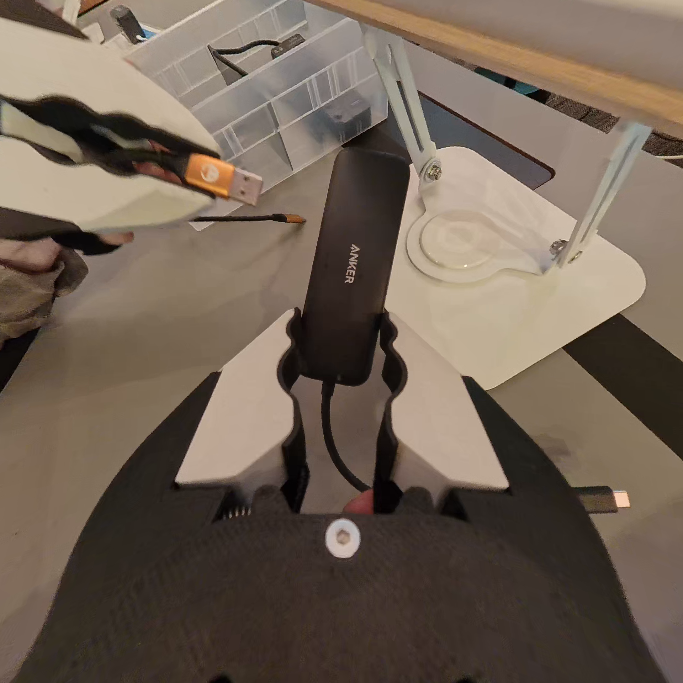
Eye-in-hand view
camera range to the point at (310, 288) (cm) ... 14.6
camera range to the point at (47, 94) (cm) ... 11.0
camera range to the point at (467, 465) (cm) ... 6.6
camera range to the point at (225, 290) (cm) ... 28.9
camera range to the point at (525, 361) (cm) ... 19.7
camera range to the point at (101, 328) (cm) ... 30.4
